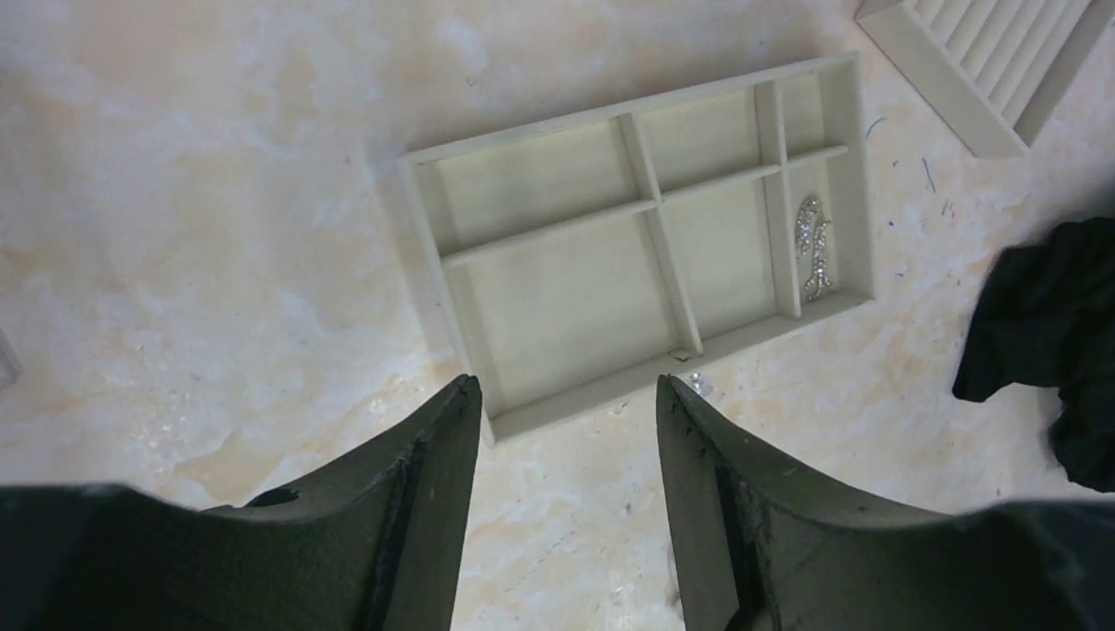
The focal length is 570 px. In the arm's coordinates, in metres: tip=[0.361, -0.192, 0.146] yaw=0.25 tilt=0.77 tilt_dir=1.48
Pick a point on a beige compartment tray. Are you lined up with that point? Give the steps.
Beige compartment tray: pixel (605, 216)
Going straight down, the gripper lands at: (484, 317)
Gap right in the picture ≈ 0.057 m
Gap up in the picture ≈ 0.047 m
Picture right, in the arm's axes = (cos(yaw), sin(yaw)) = (cos(0.25), sin(0.25)) = (0.969, 0.247)
Picture up, in the arm's axes = (-sin(yaw), cos(yaw)) = (-0.247, 0.969)
Move = gap right × picture right + gap up × picture up = 0.057 × (0.969, 0.247) + 0.047 × (-0.247, 0.969) = (0.044, 0.060) m
Target = tip + move = (0.361, -0.192) + (0.044, 0.060) = (0.405, -0.132) m
Length of the move = √(0.044² + 0.060²) = 0.074 m
Lined up (within 0.02 m)? 0.074 ≥ 0.02, so no
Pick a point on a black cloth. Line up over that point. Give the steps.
Black cloth: pixel (1043, 321)
Going straight down, the gripper lands at: (484, 317)
Gap right in the picture ≈ 0.355 m
Gap up in the picture ≈ -0.016 m
Picture right, in the arm's axes = (cos(yaw), sin(yaw)) = (cos(0.25), sin(0.25)) = (0.969, 0.247)
Picture up, in the arm's axes = (-sin(yaw), cos(yaw)) = (-0.247, 0.969)
Move = gap right × picture right + gap up × picture up = 0.355 × (0.969, 0.247) + (-0.016) × (-0.247, 0.969) = (0.348, 0.072) m
Target = tip + move = (0.361, -0.192) + (0.348, 0.072) = (0.709, -0.120) m
Length of the move = √(0.348² + 0.072²) = 0.355 m
Lined up before moving (within 0.02 m)? 0.355 ≥ 0.02, so no
